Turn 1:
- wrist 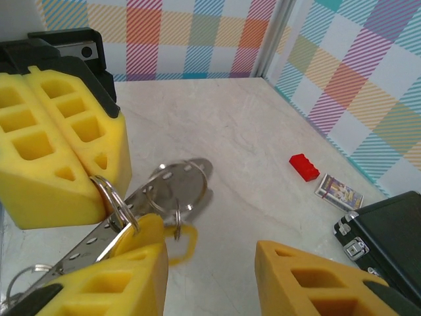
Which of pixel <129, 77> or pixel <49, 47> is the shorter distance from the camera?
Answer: Pixel <49, 47>, by the look of it.
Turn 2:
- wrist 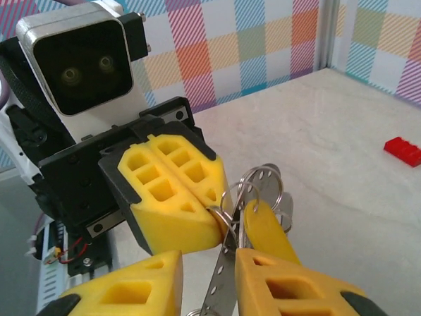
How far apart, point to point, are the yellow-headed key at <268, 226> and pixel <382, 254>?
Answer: Straight line: 37.0 centimeters.
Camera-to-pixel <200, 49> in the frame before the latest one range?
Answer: Approximately 77.6 centimeters.
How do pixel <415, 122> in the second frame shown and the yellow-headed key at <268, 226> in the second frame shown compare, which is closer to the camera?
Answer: The yellow-headed key at <268, 226> in the second frame shown is the nearer one.
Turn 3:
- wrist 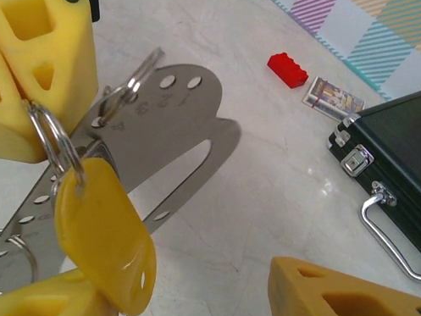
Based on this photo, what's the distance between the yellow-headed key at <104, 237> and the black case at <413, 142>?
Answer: I get 45.1 centimeters.
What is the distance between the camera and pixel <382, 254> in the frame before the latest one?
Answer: I'd say 39.4 centimeters.
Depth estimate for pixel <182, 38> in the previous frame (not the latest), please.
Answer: 69.9 centimeters, roughly.
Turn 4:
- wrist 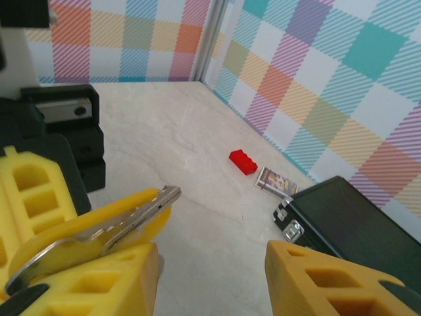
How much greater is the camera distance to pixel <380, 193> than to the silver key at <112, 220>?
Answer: by 48.1 centimeters
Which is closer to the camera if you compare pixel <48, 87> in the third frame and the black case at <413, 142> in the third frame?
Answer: pixel <48, 87> in the third frame
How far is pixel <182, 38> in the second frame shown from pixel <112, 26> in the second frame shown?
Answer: About 62.0 centimeters.
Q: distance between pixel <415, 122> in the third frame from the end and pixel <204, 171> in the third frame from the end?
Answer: ~64.7 centimeters
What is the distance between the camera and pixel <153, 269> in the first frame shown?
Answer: Approximately 7.4 centimeters.
